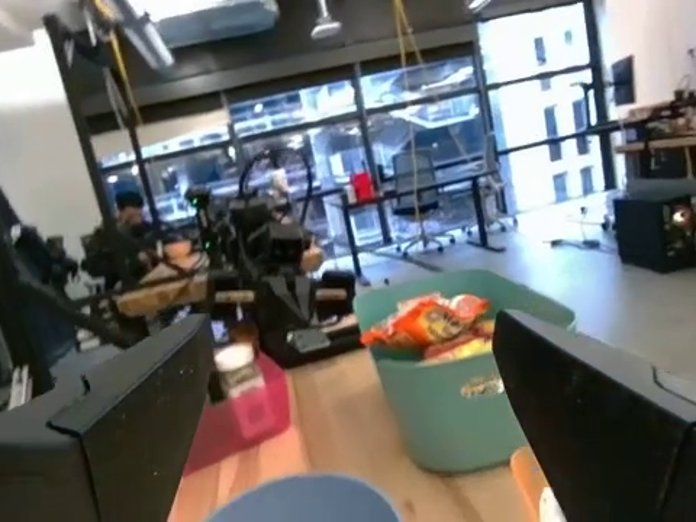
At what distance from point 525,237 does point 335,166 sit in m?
2.134

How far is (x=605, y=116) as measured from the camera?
4708 millimetres

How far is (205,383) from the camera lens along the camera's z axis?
100mm

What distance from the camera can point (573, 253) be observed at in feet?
13.425

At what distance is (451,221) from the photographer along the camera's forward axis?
5.305 metres

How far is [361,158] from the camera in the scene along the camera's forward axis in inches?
203.99

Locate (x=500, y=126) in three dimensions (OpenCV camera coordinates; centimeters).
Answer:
(164.6, -145.3, 520.9)

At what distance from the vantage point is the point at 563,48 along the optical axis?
506.8 centimetres

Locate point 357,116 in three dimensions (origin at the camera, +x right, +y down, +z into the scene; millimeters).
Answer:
(94, -1560, 5121)

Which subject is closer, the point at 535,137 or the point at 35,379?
the point at 35,379

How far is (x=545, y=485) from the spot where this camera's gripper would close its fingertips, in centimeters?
29.7

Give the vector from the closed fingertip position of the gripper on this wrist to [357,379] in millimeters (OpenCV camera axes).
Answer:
(8, 148, 561)

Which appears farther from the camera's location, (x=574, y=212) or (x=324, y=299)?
(x=574, y=212)

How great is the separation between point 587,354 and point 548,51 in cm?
585.4

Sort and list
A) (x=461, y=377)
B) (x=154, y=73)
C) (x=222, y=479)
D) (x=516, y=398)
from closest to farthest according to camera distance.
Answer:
(x=516, y=398) → (x=461, y=377) → (x=222, y=479) → (x=154, y=73)

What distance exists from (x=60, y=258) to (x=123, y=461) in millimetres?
2015

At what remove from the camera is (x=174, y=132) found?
5015mm

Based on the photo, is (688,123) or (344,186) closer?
(688,123)

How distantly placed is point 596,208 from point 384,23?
2.884m

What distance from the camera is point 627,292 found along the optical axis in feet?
9.998

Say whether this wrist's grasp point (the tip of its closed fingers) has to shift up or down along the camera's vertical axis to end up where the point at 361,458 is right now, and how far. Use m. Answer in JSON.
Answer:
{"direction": "down", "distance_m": 0.184}

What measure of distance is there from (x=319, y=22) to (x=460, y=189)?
7.533 ft

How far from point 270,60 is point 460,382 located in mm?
5163

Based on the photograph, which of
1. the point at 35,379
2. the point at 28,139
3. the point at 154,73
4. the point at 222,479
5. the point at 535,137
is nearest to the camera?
the point at 222,479

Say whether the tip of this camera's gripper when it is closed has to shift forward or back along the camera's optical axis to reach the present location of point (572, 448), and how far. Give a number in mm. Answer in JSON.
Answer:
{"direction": "back", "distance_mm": 25}

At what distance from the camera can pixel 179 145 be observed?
16.470 ft

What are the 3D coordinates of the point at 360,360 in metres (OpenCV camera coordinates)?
(0.018, 0.152, 0.732)
